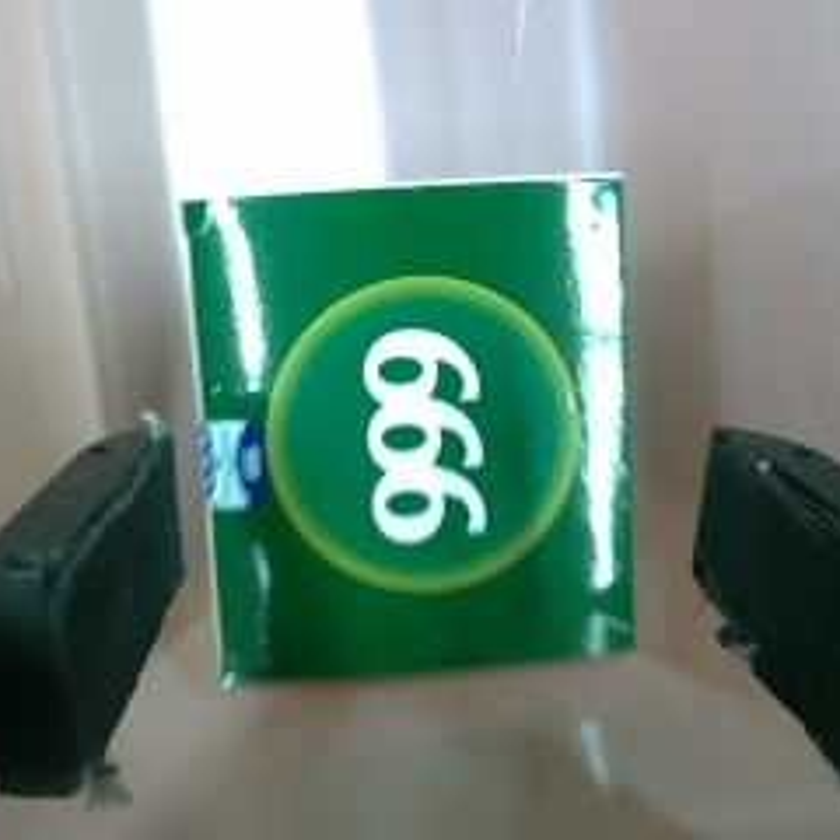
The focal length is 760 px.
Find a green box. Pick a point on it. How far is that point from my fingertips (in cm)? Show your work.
Where the fingertips would meet: at (430, 464), depth ≈ 11.2 cm
Green box: at (411, 306), depth ≈ 12.9 cm
Forward = object depth - fingertip depth = 12.9 - 11.2 = 1.7 cm
Right of the fingertips ≈ -0.2 cm
Down from the fingertips ≈ -2.6 cm
Straight-line distance = sqrt(forward^2 + right^2 + down^2) = sqrt(1.7^2 + (-0.2)^2 + (-2.6)^2) = 3.1 cm
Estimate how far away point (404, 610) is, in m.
0.135
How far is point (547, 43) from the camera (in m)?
0.198
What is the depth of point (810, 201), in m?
0.206
